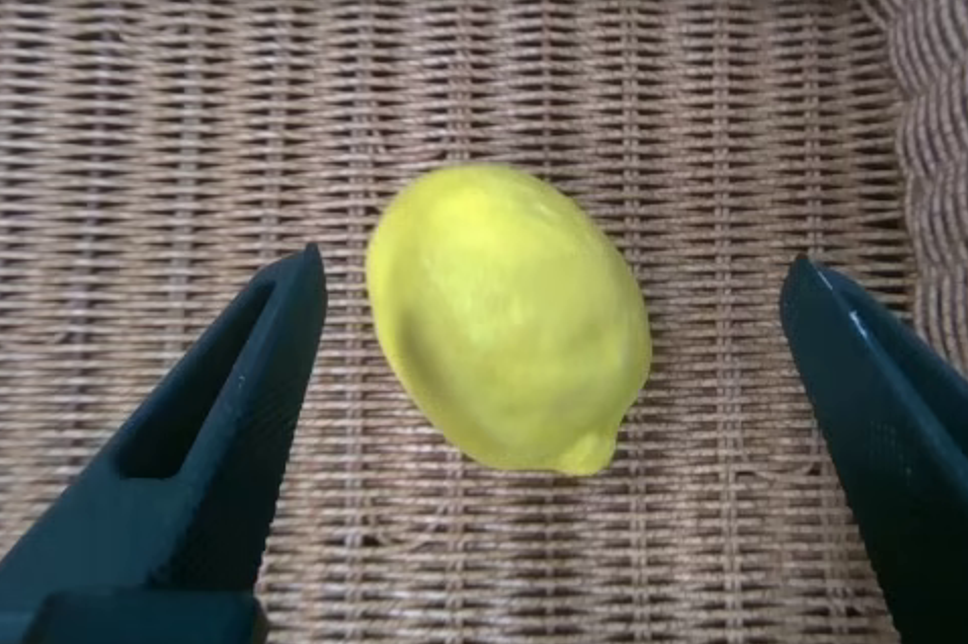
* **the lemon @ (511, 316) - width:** 8.3 cm
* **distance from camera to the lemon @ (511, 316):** 14.3 cm
